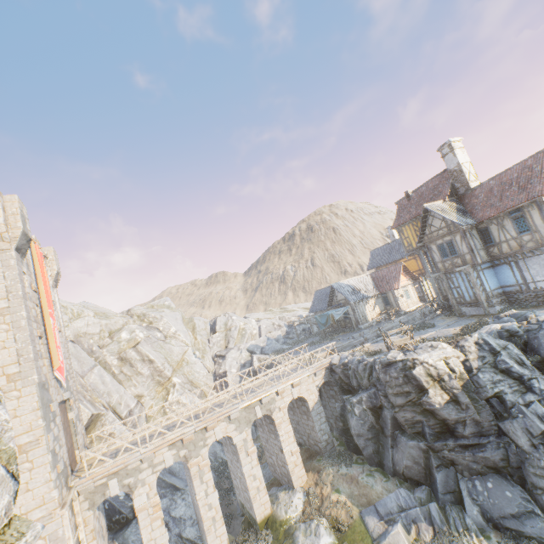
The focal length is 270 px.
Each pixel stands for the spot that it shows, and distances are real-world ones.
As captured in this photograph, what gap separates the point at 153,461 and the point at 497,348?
2020cm

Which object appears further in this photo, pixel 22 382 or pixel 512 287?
pixel 512 287

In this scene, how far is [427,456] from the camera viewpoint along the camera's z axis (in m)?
15.2

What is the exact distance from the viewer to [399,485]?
16078mm

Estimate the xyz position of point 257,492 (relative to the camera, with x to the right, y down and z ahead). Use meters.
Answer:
(-0.90, 14.10, 17.39)

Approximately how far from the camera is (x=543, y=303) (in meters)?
19.0

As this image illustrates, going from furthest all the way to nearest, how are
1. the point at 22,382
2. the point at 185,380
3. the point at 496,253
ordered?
the point at 185,380, the point at 496,253, the point at 22,382

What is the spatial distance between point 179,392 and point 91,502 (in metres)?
16.9

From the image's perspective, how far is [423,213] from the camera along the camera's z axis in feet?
78.4

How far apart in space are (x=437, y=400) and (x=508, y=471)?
154 inches

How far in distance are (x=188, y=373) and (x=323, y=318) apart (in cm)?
1812

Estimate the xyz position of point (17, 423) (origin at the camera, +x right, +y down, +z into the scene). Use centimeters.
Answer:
(-1090, 650, 1165)

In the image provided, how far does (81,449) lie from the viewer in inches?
680

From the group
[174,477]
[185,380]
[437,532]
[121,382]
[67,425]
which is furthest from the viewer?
[185,380]

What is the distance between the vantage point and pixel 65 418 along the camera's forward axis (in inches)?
634

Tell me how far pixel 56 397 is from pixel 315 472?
17030mm

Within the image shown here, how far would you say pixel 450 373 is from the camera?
14.8m

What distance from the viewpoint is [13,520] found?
592cm

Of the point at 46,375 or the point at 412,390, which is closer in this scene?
the point at 46,375

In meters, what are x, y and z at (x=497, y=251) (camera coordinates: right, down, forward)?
(17.05, -1.57, 20.55)

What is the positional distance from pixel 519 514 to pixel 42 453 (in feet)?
69.4

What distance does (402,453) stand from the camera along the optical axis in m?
16.1

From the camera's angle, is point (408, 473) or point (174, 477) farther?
point (174, 477)
